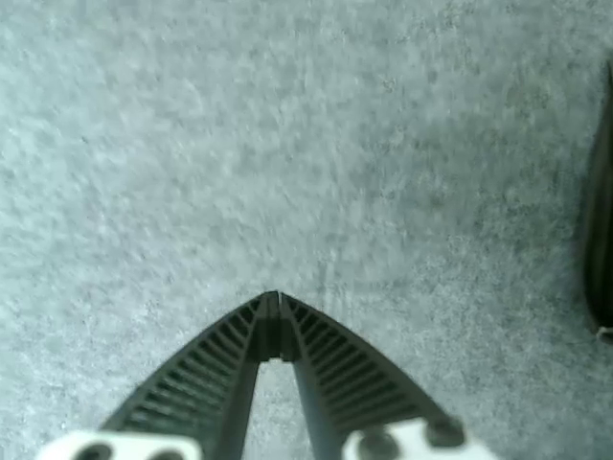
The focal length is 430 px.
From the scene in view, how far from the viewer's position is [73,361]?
0.866 ft

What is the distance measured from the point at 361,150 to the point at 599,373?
0.553 ft

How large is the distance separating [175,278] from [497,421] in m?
0.19

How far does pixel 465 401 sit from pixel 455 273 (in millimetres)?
68

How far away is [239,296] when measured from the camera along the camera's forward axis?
249 millimetres

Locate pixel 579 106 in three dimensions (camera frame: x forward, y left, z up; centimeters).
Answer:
(22.4, -14.2, 6.4)

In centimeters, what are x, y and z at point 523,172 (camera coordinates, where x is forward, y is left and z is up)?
(22.7, -11.4, 3.1)

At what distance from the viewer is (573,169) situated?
0.735ft

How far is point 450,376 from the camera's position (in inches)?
9.14

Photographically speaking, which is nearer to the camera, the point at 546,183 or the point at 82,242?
the point at 546,183

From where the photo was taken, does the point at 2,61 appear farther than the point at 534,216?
Yes

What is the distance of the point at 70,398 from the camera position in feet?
0.87

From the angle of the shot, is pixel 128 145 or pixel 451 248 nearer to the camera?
pixel 451 248

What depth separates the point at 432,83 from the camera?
0.23m

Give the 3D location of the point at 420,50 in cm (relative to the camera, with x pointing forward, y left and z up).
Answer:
(23.6, -6.3, 9.8)

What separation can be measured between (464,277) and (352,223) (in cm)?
6.5

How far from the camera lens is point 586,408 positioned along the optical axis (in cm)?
22.3

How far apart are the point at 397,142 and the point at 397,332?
10.3 centimetres

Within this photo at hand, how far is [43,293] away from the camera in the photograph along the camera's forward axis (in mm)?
267

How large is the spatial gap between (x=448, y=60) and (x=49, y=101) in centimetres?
23.7

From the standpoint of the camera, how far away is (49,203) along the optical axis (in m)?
0.27
